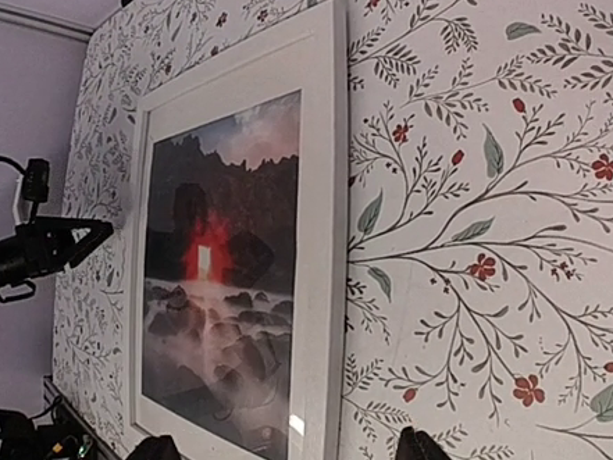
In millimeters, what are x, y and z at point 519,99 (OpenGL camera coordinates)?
(125, 75, -251)

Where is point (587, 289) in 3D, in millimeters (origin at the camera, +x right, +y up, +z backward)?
(147, -32, -218)

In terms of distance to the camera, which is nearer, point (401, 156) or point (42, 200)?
point (401, 156)

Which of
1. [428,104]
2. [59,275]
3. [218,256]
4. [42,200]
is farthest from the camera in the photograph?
[59,275]

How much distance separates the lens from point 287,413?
354mm

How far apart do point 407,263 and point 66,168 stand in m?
0.81

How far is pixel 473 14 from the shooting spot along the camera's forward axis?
0.900 feet

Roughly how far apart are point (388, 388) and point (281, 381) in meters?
0.10

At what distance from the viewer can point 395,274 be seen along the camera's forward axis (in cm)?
30.6

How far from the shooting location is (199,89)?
0.49 metres

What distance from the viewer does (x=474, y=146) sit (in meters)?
0.27

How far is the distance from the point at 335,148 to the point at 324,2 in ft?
0.46

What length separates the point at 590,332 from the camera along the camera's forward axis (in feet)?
0.70

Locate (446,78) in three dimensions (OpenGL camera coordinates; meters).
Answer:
(0.091, 0.097, -0.287)

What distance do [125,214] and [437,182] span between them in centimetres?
45.3

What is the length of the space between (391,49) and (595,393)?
0.849 ft

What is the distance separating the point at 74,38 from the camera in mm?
860

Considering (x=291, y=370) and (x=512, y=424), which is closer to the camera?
(x=512, y=424)

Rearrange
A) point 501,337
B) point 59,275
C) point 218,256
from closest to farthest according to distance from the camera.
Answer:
point 501,337 → point 218,256 → point 59,275

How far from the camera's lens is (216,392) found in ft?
1.39

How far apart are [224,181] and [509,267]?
27.9cm

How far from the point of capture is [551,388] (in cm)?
22.5
